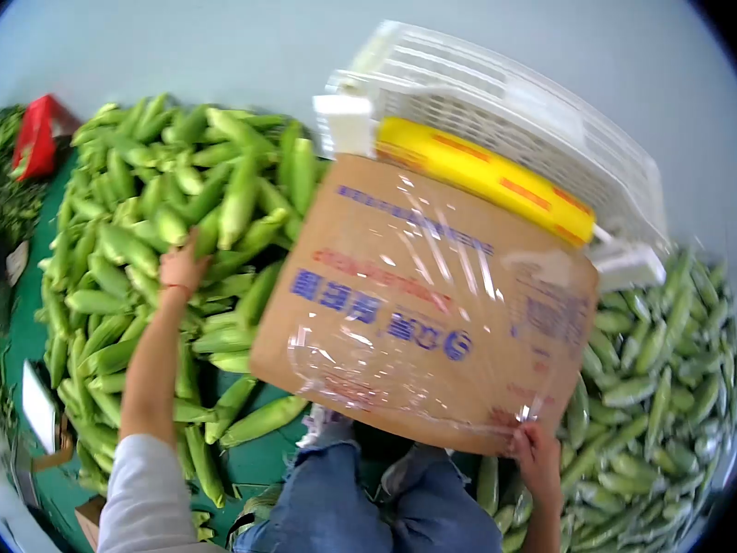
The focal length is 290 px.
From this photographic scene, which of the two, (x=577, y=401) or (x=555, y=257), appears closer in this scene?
(x=555, y=257)

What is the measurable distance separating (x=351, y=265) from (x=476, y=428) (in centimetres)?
28.2

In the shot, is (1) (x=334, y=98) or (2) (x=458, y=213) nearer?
(1) (x=334, y=98)

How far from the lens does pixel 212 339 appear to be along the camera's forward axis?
53.5cm

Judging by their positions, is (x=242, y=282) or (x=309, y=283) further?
(x=242, y=282)

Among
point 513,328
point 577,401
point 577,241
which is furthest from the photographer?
point 577,401

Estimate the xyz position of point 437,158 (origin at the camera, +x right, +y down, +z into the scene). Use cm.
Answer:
(11.2, -18.5, 41.4)

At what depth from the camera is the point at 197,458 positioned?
49.3 centimetres

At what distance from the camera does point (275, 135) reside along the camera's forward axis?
0.631m

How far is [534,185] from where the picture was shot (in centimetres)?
40.5

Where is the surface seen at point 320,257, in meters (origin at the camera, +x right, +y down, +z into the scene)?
(-0.061, -0.023, 0.355)

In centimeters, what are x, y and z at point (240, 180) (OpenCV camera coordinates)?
(-26.1, -19.8, 51.9)

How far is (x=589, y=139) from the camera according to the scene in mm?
270

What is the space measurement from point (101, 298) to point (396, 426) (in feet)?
2.145

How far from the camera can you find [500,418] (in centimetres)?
33.4

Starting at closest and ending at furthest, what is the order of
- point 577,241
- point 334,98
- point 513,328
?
point 334,98, point 513,328, point 577,241

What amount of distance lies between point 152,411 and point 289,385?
0.590 feet

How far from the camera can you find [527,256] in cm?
37.7

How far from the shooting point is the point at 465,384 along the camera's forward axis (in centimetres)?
34.0

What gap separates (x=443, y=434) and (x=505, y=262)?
0.252 m

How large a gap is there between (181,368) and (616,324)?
1103mm

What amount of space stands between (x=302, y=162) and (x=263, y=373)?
45.4 cm

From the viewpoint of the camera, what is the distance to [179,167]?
1.886 ft
